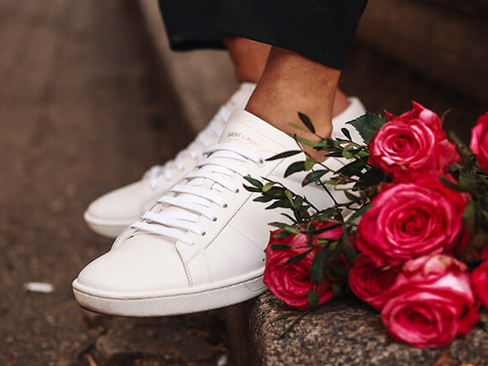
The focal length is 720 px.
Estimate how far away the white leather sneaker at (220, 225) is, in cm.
94.9
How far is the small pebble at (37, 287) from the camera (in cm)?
152.5
